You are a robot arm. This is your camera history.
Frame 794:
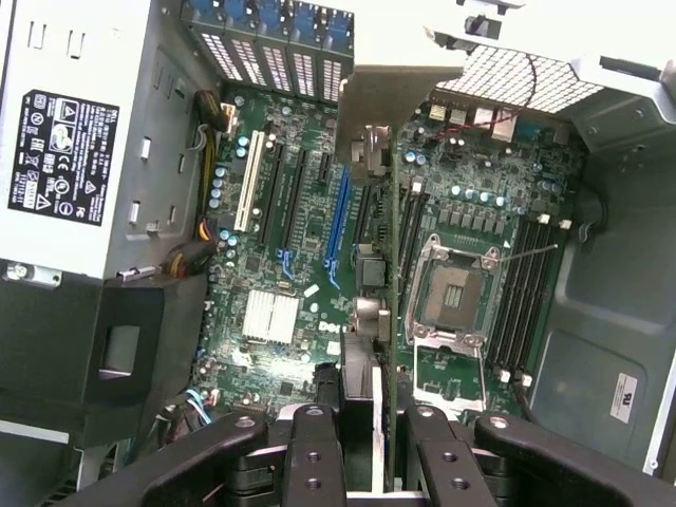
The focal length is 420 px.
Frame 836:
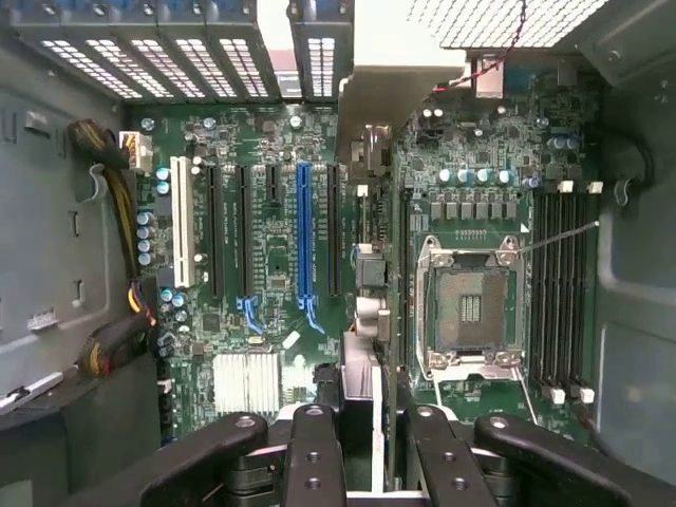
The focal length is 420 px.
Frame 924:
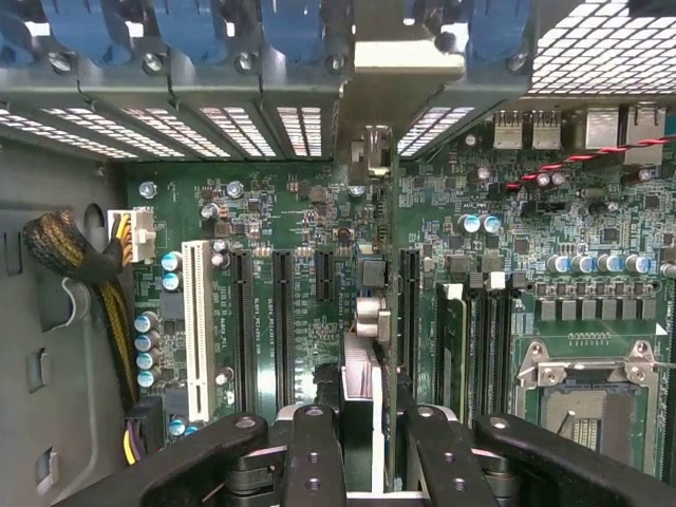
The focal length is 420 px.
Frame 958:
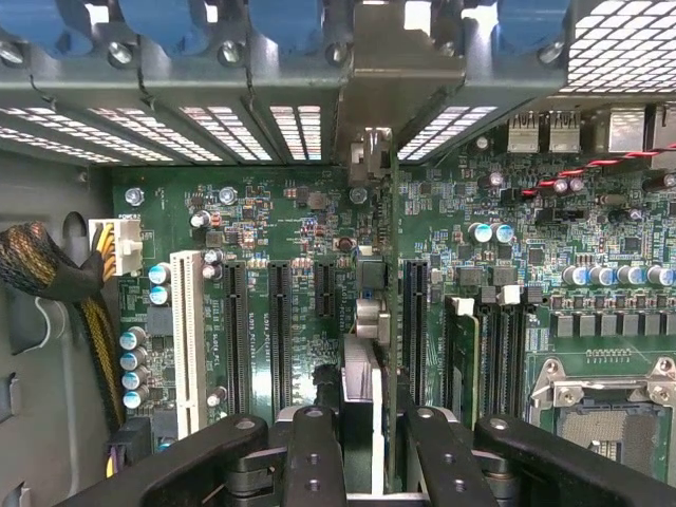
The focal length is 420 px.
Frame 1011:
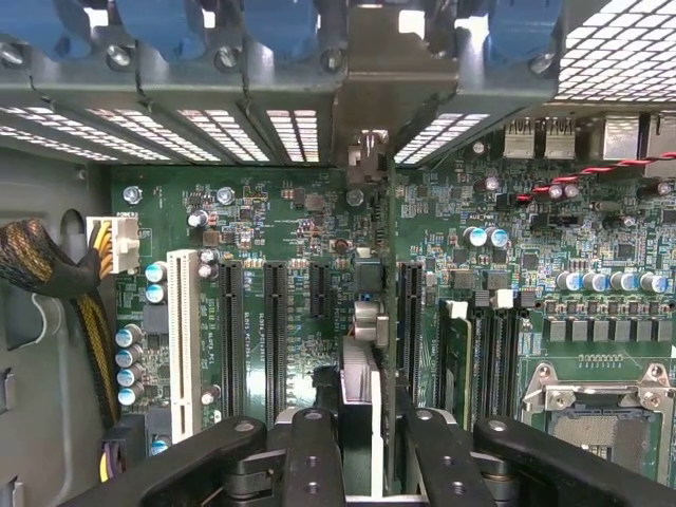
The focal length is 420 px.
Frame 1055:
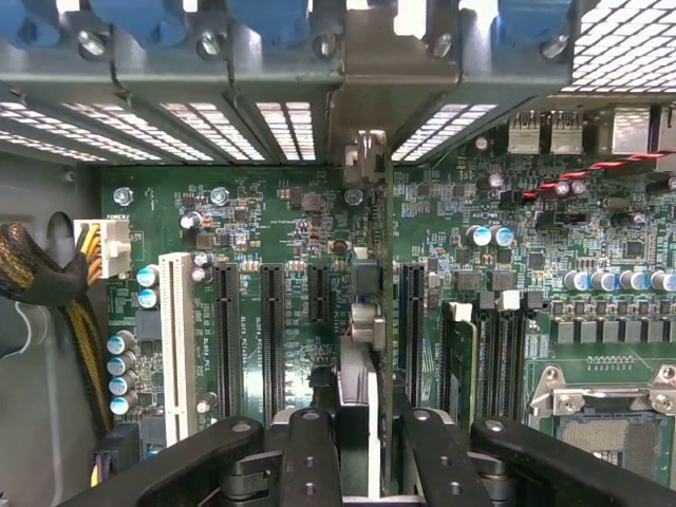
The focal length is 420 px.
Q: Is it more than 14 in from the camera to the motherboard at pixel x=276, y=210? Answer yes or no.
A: no
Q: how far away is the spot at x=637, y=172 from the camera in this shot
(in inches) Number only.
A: 6.6
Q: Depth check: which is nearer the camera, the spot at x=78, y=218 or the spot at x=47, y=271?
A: spot at x=47, y=271
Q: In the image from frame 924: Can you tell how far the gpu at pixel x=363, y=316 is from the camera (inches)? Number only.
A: 5.4
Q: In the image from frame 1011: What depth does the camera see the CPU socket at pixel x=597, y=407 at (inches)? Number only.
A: 7.9
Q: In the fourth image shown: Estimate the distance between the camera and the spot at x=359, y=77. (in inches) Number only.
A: 3.2
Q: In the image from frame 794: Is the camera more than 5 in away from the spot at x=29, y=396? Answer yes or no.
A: yes
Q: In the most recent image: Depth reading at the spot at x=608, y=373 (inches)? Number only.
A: 7.6
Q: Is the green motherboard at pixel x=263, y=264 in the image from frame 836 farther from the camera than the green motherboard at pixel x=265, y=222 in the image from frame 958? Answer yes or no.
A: yes
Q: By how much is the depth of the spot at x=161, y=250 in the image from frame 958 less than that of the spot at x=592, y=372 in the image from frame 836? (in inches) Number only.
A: 4.5
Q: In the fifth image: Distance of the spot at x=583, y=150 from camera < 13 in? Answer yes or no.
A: yes
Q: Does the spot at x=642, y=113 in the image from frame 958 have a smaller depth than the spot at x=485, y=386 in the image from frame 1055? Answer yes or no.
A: yes
